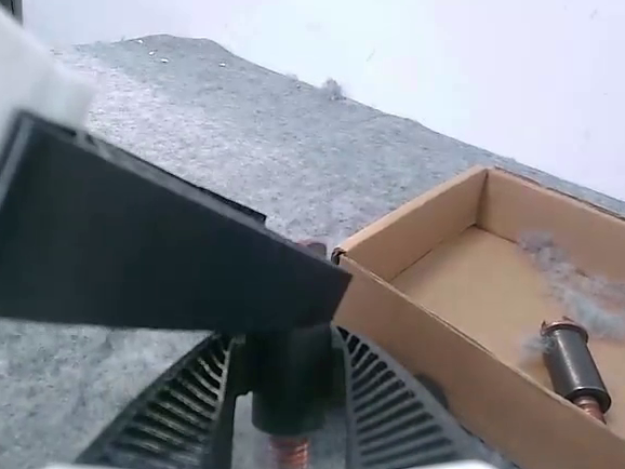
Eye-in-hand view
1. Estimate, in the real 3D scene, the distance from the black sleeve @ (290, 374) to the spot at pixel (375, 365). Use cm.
2.0cm
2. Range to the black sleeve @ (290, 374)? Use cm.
11.0cm
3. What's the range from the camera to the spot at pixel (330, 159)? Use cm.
35.2cm
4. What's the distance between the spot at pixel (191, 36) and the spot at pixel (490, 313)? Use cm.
46.3cm
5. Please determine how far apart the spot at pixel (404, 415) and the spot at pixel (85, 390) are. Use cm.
13.0cm
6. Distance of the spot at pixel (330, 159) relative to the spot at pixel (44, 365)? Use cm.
23.0cm
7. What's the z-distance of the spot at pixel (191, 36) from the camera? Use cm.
54.9cm
